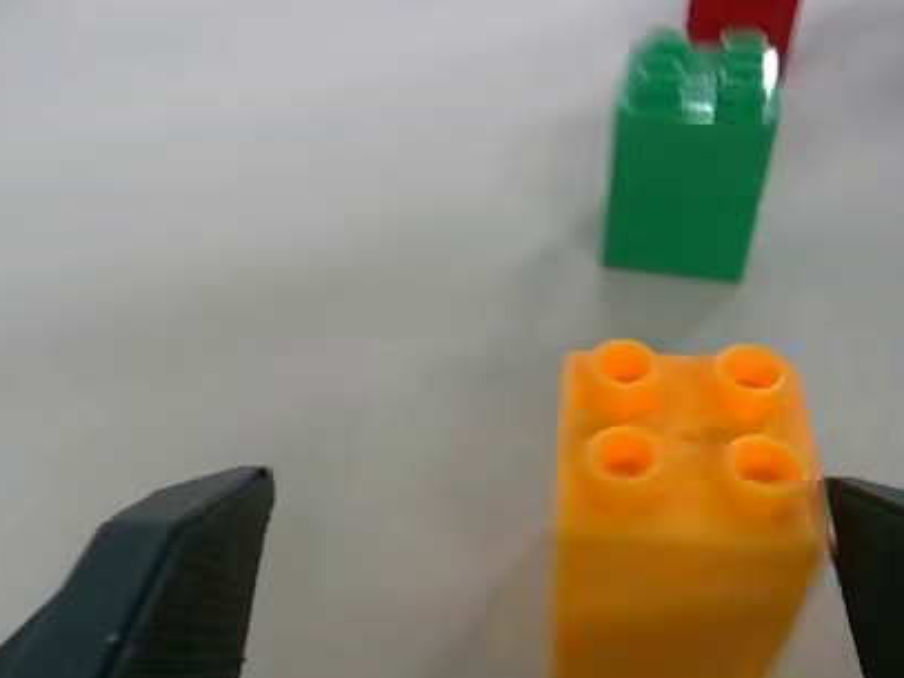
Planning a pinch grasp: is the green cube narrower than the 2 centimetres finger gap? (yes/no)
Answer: No.
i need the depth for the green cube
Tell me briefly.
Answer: The green cube is at a depth of 16.9 centimetres.
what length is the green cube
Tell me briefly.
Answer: The overall length of the green cube works out to 4.5 centimetres.
